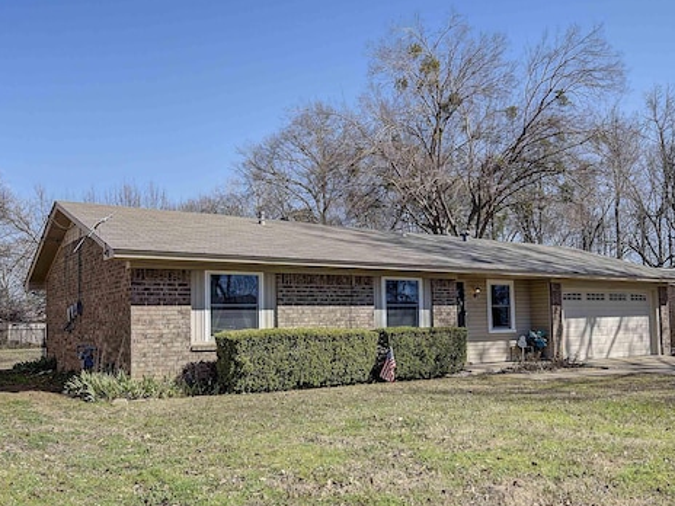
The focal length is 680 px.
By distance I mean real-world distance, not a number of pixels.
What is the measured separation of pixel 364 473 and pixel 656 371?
11912 mm

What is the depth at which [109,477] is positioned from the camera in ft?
20.0

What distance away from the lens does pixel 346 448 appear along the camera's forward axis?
7.12 m

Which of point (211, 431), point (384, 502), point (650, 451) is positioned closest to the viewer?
point (384, 502)

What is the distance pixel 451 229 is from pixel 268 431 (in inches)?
926

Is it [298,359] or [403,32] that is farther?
[403,32]

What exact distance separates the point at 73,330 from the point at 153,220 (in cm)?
334

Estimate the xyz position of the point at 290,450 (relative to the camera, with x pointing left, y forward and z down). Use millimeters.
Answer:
(485, 7082, 2042)

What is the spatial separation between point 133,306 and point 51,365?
6.79 m

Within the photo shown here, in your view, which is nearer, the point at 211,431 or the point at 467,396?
the point at 211,431

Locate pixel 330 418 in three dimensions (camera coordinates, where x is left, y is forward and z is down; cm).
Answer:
(8, 911, 221)

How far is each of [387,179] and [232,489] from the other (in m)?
24.6

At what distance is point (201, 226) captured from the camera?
15142 millimetres

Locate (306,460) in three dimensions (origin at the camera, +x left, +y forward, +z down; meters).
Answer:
(0.30, 6.59, 2.00)

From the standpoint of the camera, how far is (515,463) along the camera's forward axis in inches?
248

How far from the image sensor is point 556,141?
28.2m

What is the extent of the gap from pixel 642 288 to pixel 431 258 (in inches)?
341

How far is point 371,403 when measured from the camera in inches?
413

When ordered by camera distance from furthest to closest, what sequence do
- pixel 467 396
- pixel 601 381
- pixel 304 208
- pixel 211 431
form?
1. pixel 304 208
2. pixel 601 381
3. pixel 467 396
4. pixel 211 431

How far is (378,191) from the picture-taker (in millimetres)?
30235

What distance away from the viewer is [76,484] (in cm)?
587

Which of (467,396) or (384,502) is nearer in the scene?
(384,502)

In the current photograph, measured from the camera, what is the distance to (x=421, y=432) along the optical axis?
7.92m
